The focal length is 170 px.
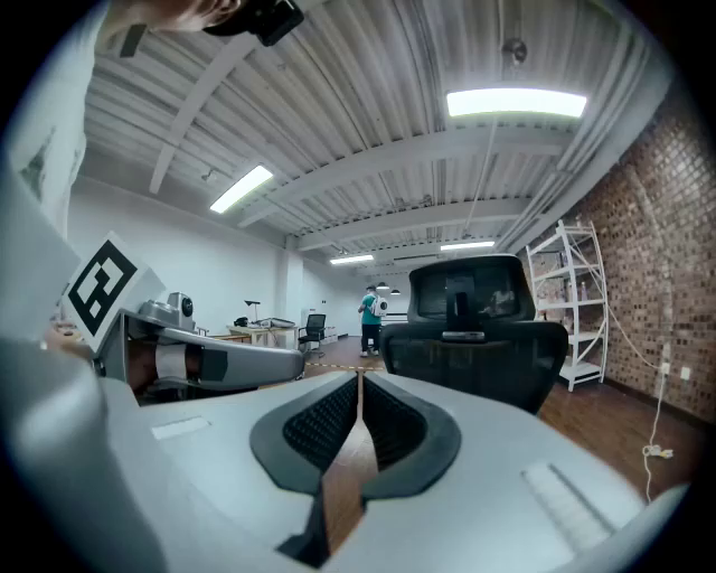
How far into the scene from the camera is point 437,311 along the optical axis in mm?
420

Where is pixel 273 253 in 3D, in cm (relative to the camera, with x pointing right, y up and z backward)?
(-217.5, 86.2, -389.6)

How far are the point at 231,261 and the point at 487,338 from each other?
3.963m

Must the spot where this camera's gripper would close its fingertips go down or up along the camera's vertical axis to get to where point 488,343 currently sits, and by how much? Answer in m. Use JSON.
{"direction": "down", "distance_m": 0.069}

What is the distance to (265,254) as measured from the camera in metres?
3.696

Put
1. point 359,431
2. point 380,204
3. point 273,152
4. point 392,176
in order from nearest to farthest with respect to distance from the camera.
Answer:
1. point 359,431
2. point 273,152
3. point 392,176
4. point 380,204

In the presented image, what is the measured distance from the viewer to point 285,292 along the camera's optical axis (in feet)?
13.056

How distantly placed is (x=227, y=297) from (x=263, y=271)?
1040 millimetres

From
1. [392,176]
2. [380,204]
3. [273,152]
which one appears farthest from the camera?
[380,204]

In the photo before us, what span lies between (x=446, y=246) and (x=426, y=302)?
3705 millimetres

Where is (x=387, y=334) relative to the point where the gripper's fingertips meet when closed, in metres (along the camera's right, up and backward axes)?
(0.087, -0.084, -0.383)

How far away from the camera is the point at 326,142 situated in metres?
1.702

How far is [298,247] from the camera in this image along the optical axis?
433.7cm

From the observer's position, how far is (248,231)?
3234 millimetres

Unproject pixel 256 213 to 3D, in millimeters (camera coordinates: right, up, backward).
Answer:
(-1899, 1368, -2654)

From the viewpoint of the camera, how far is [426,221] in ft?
9.995

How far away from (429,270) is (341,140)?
2190 mm

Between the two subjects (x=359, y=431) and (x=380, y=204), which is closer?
(x=359, y=431)

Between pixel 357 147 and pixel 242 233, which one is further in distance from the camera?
pixel 242 233

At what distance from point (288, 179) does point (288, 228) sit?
178.3 cm

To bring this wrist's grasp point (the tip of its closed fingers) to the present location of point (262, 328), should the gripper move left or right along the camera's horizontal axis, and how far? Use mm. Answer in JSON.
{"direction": "left", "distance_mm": 1687}

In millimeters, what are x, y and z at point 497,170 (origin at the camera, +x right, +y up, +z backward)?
(2086, 1796, -1846)

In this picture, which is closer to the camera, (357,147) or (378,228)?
(357,147)

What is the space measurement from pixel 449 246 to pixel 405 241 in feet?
4.877

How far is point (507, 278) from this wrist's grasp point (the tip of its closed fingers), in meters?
0.406

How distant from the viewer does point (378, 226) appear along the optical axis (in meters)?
3.432

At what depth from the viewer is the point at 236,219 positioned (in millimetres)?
2933
